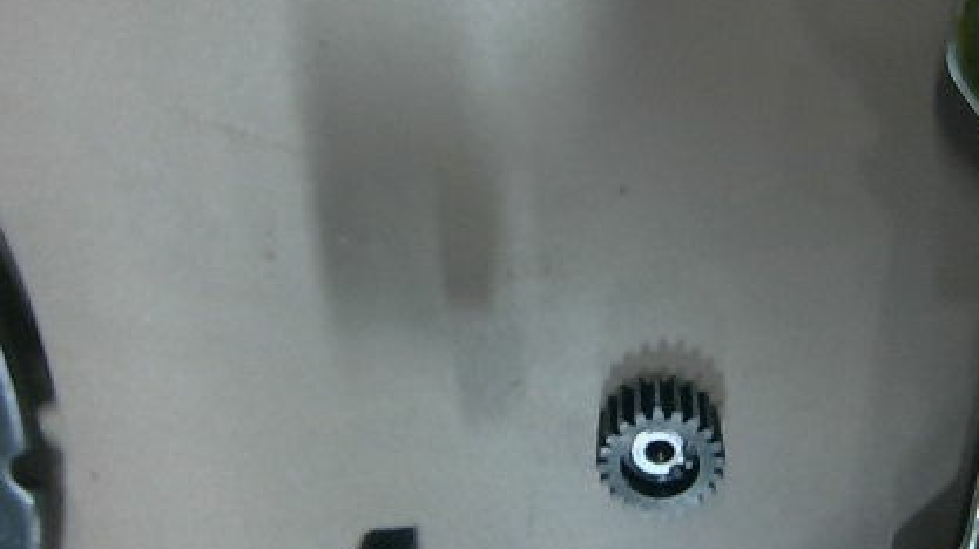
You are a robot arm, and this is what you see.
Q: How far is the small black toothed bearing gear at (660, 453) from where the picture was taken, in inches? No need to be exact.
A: About 7 in
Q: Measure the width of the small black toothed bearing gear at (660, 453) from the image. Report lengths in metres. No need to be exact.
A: About 0.02 m
